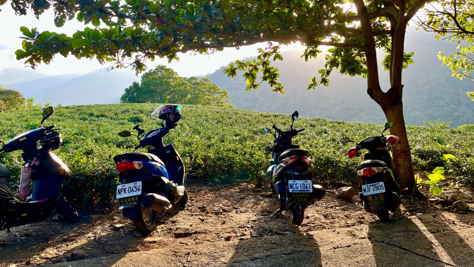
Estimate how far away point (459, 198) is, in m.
4.652
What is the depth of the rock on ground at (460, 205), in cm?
433.6
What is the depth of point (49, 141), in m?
3.797
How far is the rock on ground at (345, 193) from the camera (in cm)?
516.8
